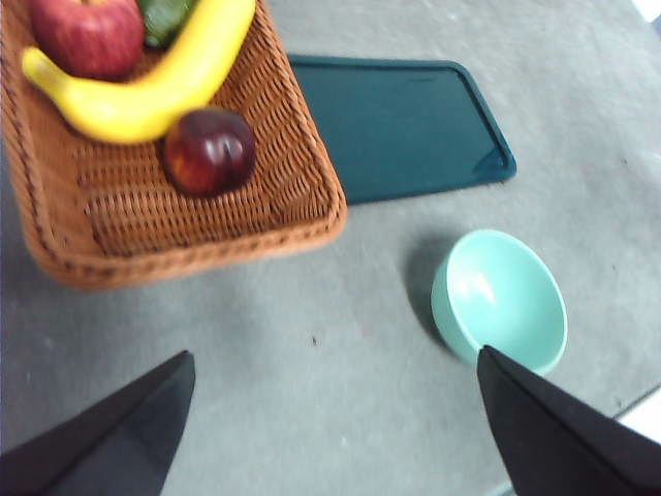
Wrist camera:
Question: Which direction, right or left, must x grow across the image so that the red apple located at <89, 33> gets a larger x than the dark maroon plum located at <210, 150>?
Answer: left

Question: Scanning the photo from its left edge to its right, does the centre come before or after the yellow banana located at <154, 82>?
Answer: after

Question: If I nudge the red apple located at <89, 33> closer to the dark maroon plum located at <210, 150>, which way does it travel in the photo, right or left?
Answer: right

